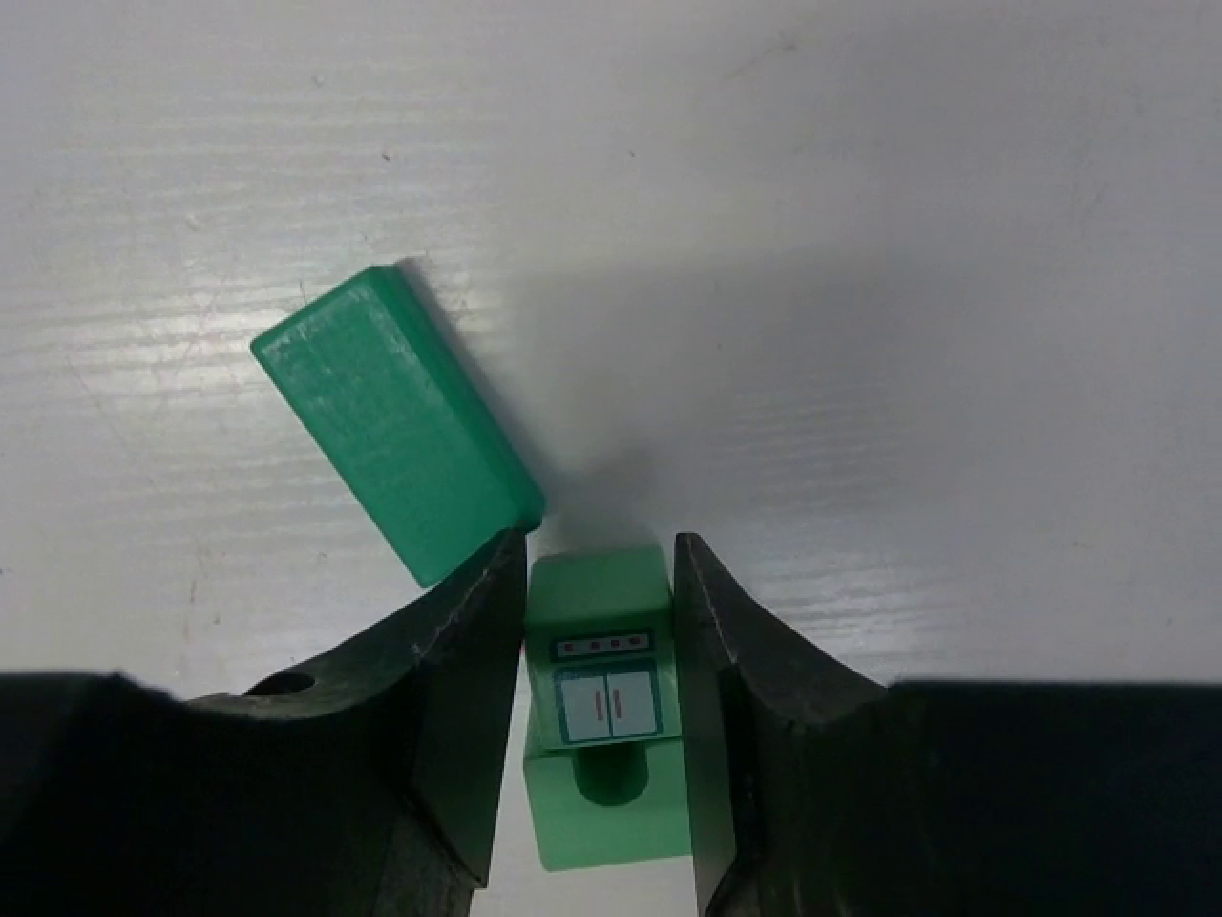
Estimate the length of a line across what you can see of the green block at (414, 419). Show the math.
Physical size ~ 3.1 cm
Opposite edges: (336, 470), (471, 384)
Size in the image = sqrt((471 - 336)**2 + (470 - 384)**2) = 160 px
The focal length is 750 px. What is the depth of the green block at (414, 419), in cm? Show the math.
Distance = focal length * physical size / size in the image = 750 * 3.1 / 160 = 14.5 cm
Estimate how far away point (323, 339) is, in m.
0.140
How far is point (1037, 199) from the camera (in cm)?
15.2
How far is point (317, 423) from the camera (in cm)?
14.4
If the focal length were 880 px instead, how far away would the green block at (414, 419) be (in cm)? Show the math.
Distance = focal length * physical size / size in the image = 880 * 3.1 / 160 = 17.1 cm
